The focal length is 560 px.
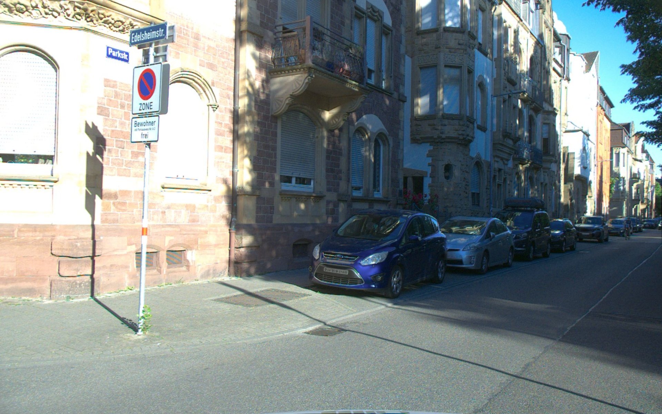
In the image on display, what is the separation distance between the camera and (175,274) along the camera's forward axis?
10.8m

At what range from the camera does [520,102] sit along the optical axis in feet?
109

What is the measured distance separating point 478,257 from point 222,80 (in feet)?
26.0

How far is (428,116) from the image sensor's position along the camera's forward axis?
80.3 feet

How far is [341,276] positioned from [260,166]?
142 inches

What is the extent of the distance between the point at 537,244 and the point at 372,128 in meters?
8.00

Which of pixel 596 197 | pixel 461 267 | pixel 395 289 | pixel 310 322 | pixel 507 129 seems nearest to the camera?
pixel 310 322

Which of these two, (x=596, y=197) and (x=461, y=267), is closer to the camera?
(x=461, y=267)

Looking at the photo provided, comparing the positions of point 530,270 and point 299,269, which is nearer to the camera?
point 299,269

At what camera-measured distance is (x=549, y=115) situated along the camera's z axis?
38.1m

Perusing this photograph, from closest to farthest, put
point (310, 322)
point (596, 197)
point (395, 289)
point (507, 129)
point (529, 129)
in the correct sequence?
point (310, 322)
point (395, 289)
point (507, 129)
point (529, 129)
point (596, 197)

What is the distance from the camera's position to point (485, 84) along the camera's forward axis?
2744 centimetres

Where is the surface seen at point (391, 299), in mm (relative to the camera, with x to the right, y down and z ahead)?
(1041, 1720, 10524)

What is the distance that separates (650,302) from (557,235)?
14.8 metres

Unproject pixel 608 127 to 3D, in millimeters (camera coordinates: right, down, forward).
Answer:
(34120, -9111, 69869)

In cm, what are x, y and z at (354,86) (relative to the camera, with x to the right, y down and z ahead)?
(45, -276, 1371)

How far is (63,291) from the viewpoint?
8.89 metres

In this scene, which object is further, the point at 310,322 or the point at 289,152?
the point at 289,152

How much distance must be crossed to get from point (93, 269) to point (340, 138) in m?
8.00

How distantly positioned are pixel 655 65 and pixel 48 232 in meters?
12.3

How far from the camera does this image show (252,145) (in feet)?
40.6

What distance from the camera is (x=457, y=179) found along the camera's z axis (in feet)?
80.3

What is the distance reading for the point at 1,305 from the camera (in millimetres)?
8357
